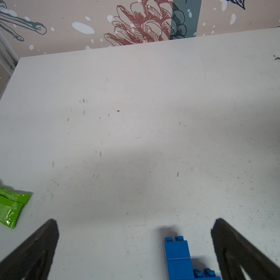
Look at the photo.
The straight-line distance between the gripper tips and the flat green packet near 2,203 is 296 mm.
